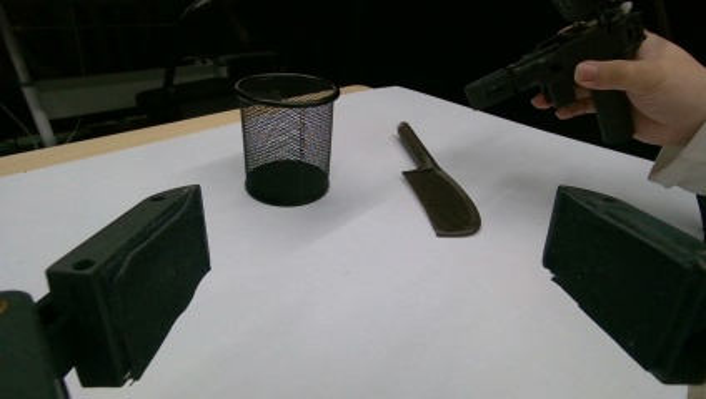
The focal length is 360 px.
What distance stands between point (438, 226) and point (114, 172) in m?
0.321

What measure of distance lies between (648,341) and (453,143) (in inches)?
17.39

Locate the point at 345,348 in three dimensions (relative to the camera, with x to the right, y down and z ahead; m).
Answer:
(-0.004, 0.088, 0.214)

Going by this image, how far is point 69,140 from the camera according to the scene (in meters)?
1.636

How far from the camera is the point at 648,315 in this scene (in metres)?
0.072

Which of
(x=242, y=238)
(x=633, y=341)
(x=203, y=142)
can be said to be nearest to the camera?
(x=633, y=341)

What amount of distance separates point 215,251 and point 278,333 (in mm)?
91

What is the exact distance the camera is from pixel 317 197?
0.344 meters

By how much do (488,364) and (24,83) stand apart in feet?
5.468

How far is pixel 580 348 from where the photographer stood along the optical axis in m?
0.227

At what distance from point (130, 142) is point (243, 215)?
244 mm

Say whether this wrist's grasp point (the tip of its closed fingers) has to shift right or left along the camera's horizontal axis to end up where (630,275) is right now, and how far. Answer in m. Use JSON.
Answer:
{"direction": "right", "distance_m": 0.049}

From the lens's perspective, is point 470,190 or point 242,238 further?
point 470,190

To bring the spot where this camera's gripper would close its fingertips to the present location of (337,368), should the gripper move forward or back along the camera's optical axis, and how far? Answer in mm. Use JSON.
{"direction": "forward", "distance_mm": 91}

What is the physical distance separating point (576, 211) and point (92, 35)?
1.947 metres

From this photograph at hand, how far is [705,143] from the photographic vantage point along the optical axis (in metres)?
0.277

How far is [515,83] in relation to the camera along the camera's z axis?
323 millimetres

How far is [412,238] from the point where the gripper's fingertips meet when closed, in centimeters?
20.4

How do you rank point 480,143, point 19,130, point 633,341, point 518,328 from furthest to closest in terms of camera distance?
point 19,130
point 480,143
point 518,328
point 633,341

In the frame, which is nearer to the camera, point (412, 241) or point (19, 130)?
point (412, 241)

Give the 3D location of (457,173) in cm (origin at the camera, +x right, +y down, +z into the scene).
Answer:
(12.1, -3.0, 41.8)

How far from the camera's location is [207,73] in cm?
164.7

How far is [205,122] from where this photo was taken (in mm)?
528

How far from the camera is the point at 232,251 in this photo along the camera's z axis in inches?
10.85

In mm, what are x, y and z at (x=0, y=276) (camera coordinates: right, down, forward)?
(-230, 50, 235)

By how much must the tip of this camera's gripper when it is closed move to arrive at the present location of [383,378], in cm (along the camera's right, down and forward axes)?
(0.7, 9.8, 8.9)

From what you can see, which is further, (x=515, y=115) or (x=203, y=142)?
(x=515, y=115)
